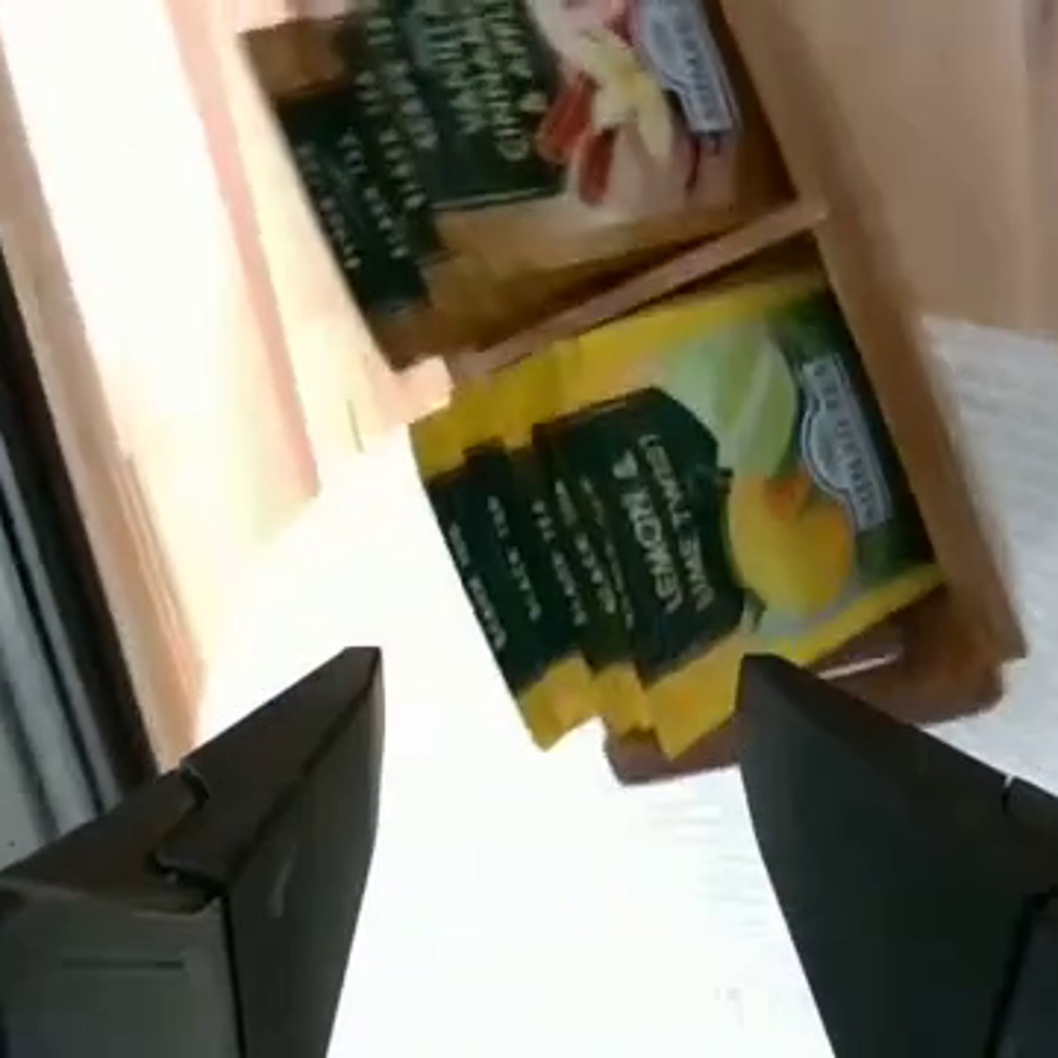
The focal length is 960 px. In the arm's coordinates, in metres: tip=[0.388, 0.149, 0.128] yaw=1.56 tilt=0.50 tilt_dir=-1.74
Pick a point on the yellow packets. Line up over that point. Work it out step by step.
Yellow packets: pixel (677, 545)
Where the gripper would land: (720, 566)
Offset right in the picture ≈ -0.007 m
Offset up in the picture ≈ 0.004 m
Picture right, in the arm's axes = (cos(yaw), sin(yaw)) = (cos(1.56), sin(1.56)) = (0.011, 1.000)
Picture up, in the arm's axes = (-sin(yaw), cos(yaw)) = (-1.000, 0.011)
Move = offset right × picture right + offset up × picture up = -0.007 × (0.011, 1.000) + 0.004 × (-1.000, 0.011) = (-0.004, -0.007) m
Target = tip + move = (0.388, 0.149) + (-0.004, -0.007) = (0.384, 0.142) m
Distance to move = √((-0.004)² + (-0.007)²) = 0.008 m
Lined up before the move (within 0.02 m)? 0.008 < 0.02, so yes
